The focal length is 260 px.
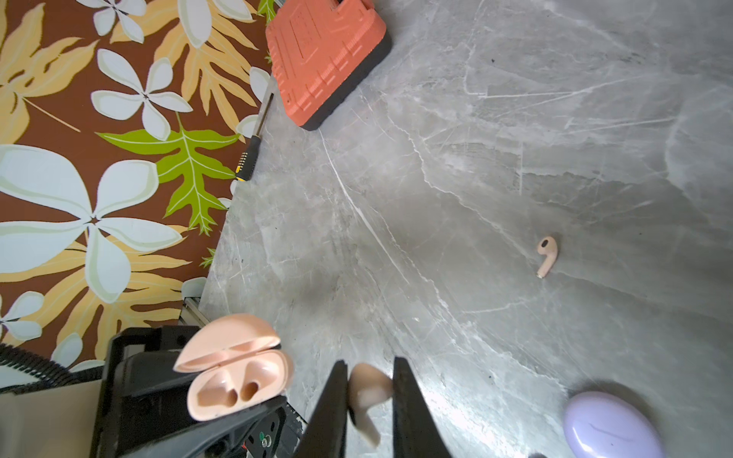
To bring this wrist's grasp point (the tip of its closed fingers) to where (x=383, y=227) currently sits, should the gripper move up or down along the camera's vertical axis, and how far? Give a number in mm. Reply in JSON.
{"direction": "up", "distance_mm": 52}

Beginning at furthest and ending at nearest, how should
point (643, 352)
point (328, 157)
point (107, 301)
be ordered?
point (107, 301), point (328, 157), point (643, 352)

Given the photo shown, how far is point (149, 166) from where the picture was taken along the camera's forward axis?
1.661 feet

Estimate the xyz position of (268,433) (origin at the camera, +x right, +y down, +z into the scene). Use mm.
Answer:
(-132, 262, 351)

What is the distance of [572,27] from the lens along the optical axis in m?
0.248

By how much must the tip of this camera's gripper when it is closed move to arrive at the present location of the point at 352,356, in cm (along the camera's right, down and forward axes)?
(-1.5, 9.4, 21.5)

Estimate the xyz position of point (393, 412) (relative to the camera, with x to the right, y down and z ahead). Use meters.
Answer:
(0.009, 0.053, 0.079)

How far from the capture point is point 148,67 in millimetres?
481

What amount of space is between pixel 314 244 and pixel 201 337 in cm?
26.8

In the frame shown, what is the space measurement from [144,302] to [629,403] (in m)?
0.735

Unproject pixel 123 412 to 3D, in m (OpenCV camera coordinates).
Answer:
(-0.127, 0.091, 0.135)

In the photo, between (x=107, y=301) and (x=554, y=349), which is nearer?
(x=554, y=349)

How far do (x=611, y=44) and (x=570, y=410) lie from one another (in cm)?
28.4

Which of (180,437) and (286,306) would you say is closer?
(180,437)

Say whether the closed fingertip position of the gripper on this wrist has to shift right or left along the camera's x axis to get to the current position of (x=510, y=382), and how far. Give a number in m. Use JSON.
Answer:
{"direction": "right", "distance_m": 0.122}

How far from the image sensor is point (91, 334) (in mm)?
480

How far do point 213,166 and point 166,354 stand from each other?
21.55 inches

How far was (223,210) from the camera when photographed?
24.86 inches

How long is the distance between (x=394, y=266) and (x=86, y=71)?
22.85 inches

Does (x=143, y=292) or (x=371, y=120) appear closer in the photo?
(x=371, y=120)

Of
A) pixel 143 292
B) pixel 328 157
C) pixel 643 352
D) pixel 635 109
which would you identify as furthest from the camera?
pixel 143 292

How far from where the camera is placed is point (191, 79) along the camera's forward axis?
1.758 ft

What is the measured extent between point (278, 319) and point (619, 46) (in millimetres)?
488

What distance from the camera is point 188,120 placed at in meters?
0.543

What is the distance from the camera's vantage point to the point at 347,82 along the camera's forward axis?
1.294 feet

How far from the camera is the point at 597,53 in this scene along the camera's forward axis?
23.1 cm

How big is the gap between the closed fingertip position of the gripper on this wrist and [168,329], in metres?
0.159
